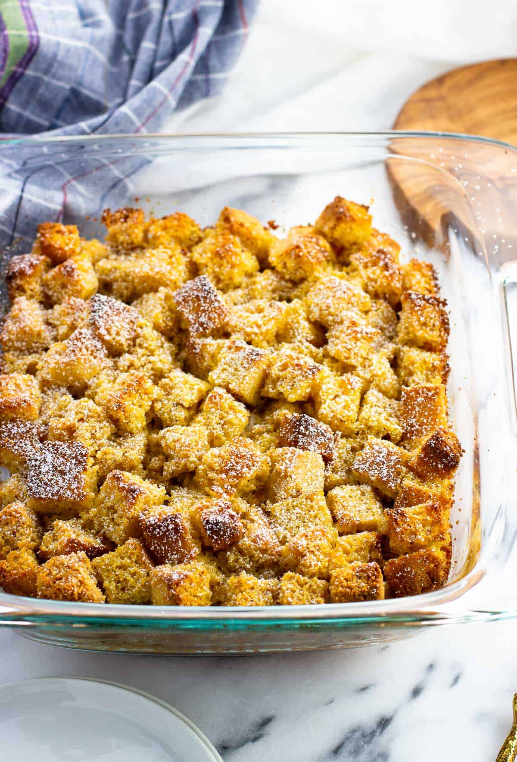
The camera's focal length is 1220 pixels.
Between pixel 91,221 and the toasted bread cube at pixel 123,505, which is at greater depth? pixel 91,221
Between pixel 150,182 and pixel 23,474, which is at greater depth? pixel 150,182
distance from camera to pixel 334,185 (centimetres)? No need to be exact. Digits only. 62
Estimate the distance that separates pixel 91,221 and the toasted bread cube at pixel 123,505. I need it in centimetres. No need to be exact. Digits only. 19
